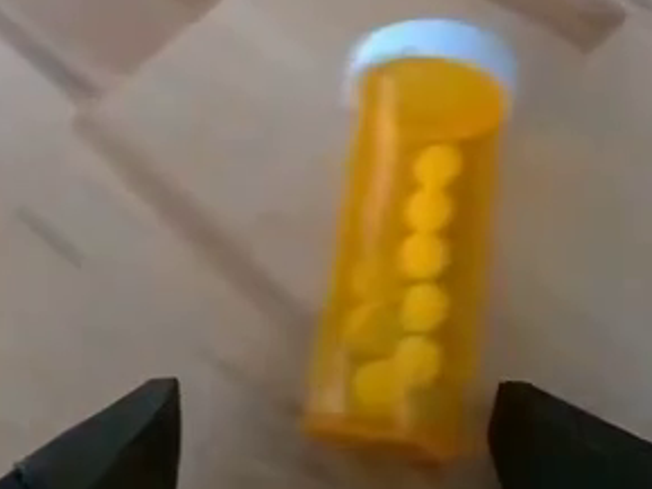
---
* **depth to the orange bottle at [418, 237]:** 109 mm
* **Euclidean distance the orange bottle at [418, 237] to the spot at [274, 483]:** 44 mm
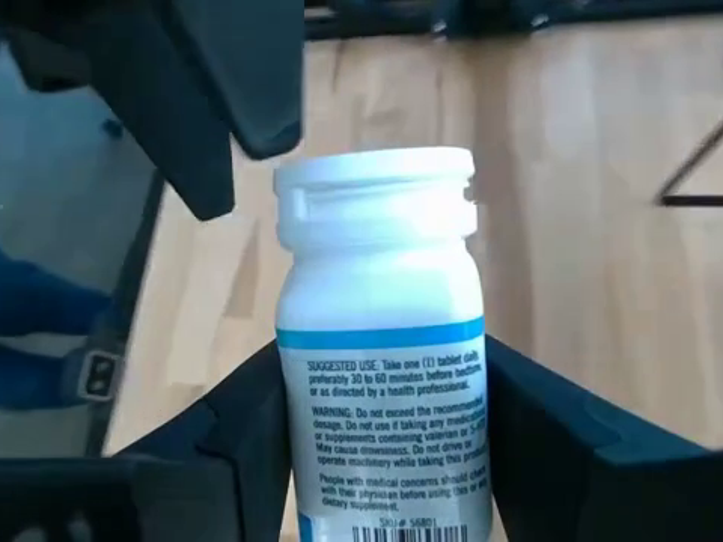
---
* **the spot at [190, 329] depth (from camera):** 492 mm
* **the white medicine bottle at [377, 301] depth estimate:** 79 mm
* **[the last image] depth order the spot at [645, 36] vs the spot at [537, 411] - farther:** The spot at [645, 36]
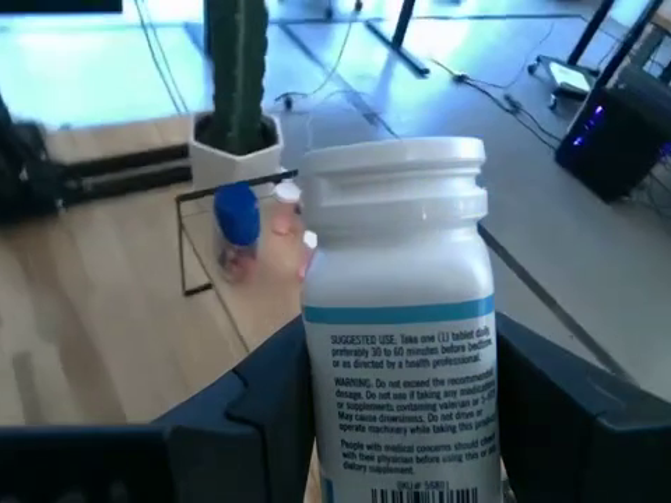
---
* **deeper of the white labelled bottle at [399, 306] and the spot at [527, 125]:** The spot at [527, 125]
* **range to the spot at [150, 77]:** 2430 mm
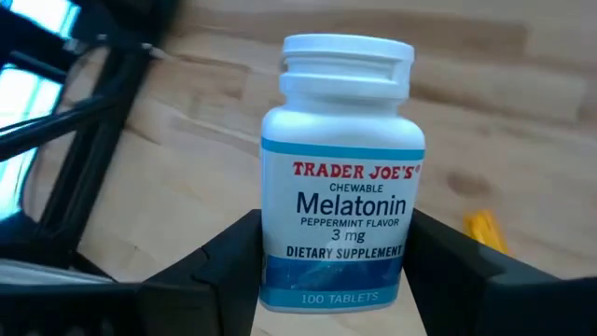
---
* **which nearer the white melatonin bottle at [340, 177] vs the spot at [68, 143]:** The white melatonin bottle at [340, 177]
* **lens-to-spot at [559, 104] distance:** 239 mm
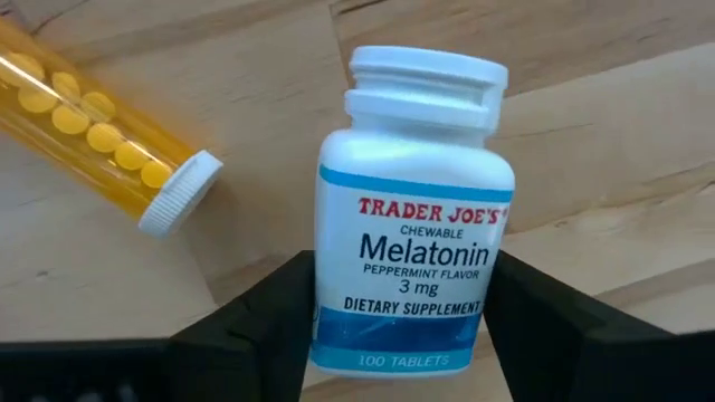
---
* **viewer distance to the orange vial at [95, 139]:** 94 mm
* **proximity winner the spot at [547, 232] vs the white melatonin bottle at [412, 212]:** The white melatonin bottle at [412, 212]
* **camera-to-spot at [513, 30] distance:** 111 mm
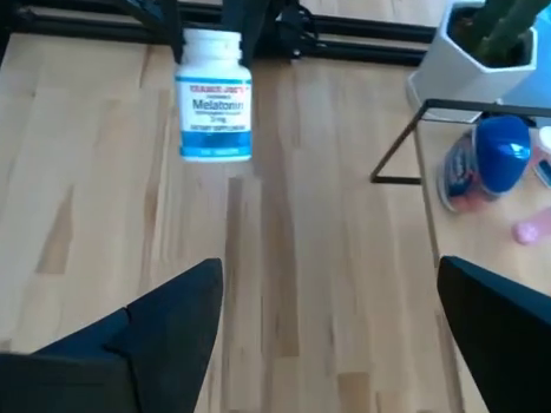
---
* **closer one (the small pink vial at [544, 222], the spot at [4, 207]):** The small pink vial at [544, 222]
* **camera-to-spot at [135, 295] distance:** 448 mm
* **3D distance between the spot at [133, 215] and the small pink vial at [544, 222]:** 445 mm
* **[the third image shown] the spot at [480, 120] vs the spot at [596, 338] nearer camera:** The spot at [596, 338]
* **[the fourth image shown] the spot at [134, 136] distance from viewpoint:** 423 mm
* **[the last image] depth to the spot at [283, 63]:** 599 mm
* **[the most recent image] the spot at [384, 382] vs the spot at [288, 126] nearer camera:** The spot at [384, 382]
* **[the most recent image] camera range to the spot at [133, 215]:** 483 mm
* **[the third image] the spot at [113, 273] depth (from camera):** 624 mm
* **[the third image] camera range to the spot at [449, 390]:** 77 mm
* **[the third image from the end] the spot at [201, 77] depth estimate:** 393 mm
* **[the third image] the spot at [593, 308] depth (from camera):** 1990 mm
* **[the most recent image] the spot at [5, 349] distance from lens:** 414 mm
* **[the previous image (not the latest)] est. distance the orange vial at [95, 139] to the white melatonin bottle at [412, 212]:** 84 mm
